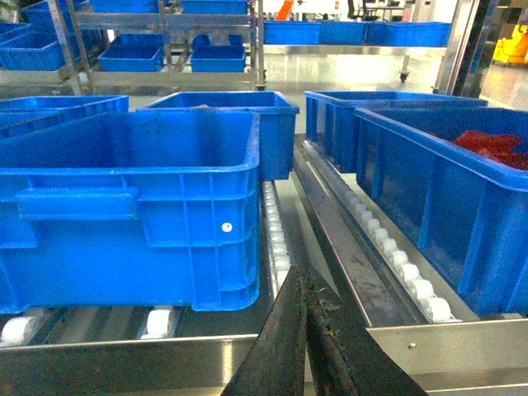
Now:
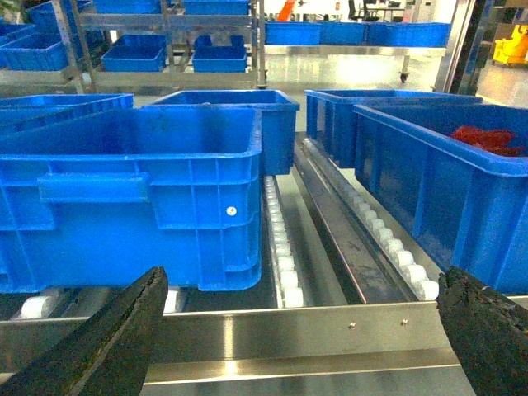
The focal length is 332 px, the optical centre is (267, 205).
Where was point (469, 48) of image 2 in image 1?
[472, 48]
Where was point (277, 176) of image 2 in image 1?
[276, 181]
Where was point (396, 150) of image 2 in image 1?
[400, 157]
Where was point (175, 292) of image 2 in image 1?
[167, 311]
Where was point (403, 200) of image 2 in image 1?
[408, 209]
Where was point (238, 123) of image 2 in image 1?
[236, 128]
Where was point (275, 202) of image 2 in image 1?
[274, 210]
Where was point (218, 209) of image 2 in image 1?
[212, 226]
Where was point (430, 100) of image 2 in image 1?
[433, 103]
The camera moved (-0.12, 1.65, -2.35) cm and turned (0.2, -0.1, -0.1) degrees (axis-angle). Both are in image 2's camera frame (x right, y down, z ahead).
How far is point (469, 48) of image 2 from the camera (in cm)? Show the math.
Same point in image 1: (472, 48)
Lens distortion: small
With the camera's turn undone = (472, 48) rotated by (-0.2, 0.1, 0.1) degrees = (473, 50)
Parallax in x = 473 - 469 = 4 px, too small to triangulate
Depth by eye ≈ 94.7 cm
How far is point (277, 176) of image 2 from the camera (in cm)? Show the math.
Same point in image 1: (276, 181)
Lens distortion: small
With the camera's turn undone = (276, 181) rotated by (-0.2, 0.1, 0.1) degrees = (277, 182)
Parallax in y = 182 - 176 = 6 px, too small to triangulate
Depth by eye ≈ 84.5 cm
